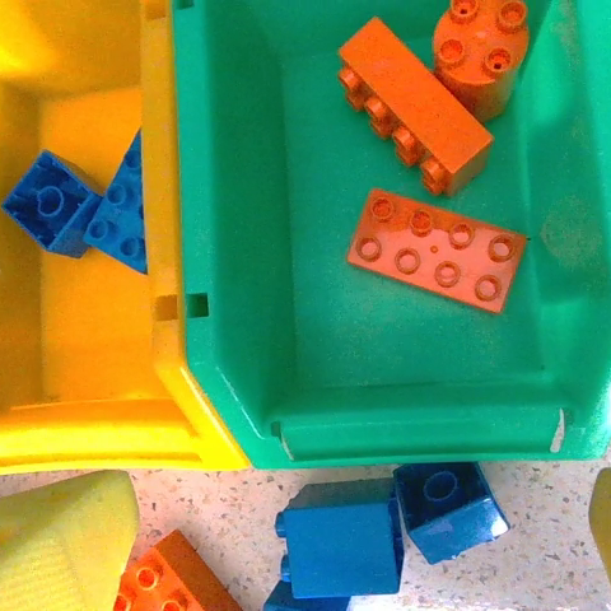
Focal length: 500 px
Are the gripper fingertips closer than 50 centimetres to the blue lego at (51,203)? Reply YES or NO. YES
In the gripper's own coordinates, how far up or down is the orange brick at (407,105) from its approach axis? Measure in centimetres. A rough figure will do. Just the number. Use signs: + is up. +6
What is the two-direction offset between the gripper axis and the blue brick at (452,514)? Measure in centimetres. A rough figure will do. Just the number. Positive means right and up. [+3, -6]
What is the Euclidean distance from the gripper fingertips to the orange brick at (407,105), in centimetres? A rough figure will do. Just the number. 14
